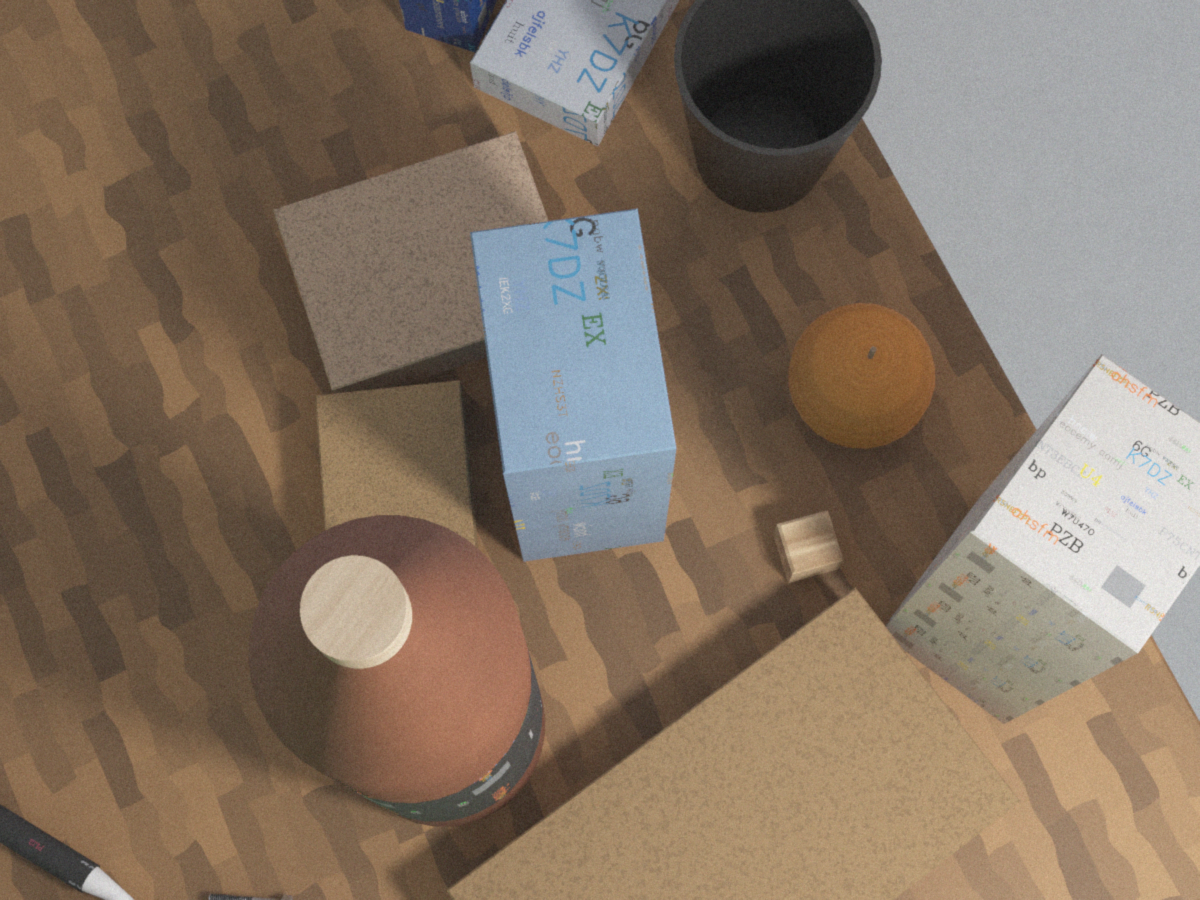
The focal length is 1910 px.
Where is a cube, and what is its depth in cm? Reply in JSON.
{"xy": [807, 546], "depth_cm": 83.3}
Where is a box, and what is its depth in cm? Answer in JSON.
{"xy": [576, 382], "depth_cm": 70.0}
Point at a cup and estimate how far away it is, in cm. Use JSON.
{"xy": [773, 92], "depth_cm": 90.5}
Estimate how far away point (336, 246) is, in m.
0.864
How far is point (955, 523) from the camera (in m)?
0.860
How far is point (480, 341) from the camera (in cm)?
85.4
